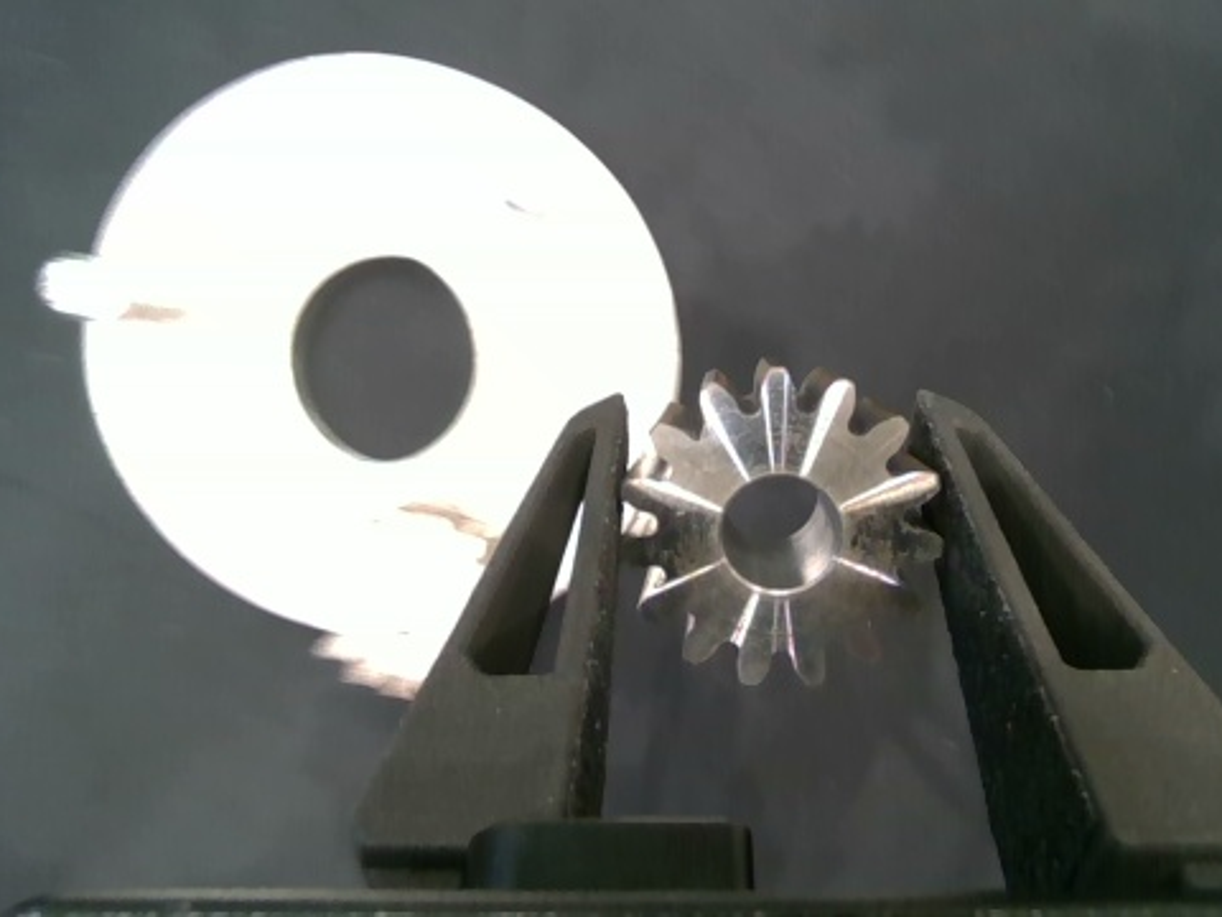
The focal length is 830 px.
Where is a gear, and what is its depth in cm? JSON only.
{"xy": [749, 480], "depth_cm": 10.3}
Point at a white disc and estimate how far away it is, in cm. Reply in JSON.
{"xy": [360, 156], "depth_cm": 19.2}
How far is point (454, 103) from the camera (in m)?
0.190
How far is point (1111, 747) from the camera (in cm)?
6.8
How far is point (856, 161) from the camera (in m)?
0.198
